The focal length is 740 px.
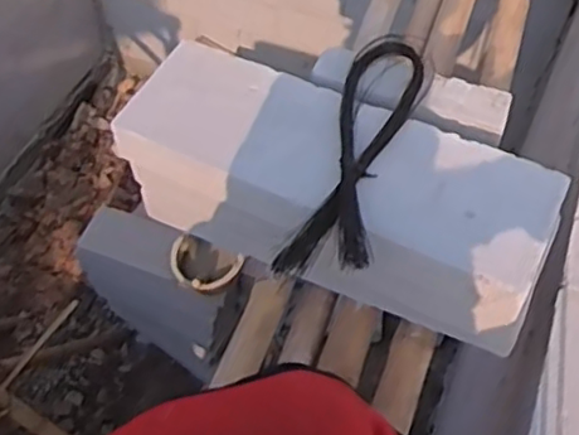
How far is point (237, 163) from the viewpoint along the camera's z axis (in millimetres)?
1003

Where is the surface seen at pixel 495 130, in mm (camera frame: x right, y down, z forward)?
(310, -131, 1105)

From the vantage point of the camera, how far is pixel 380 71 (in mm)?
1139

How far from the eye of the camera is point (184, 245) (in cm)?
289.8

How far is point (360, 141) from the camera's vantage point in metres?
1.01

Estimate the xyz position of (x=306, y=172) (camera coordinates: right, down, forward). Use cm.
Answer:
(2.4, -6.3, 103.0)

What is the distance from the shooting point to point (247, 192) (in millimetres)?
1017

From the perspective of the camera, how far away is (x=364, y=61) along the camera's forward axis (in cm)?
112.8

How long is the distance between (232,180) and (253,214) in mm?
71

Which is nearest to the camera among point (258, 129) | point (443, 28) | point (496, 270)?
point (496, 270)

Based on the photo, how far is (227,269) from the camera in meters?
2.80

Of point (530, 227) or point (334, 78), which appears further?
point (334, 78)

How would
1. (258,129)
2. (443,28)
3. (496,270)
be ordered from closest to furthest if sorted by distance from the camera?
1. (496,270)
2. (258,129)
3. (443,28)

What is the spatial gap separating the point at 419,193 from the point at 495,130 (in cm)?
21.6

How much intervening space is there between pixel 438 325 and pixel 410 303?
0.07m

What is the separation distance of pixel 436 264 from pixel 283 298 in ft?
1.04

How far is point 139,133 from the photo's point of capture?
3.634 feet

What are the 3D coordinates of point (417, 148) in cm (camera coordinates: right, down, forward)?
(17.7, -9.6, 102.1)

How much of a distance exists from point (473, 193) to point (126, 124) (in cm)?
51.5

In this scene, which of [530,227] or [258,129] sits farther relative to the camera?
[258,129]

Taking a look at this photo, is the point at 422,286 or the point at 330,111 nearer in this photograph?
the point at 422,286

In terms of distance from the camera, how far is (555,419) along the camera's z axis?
1.09 metres

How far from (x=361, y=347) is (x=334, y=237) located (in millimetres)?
287
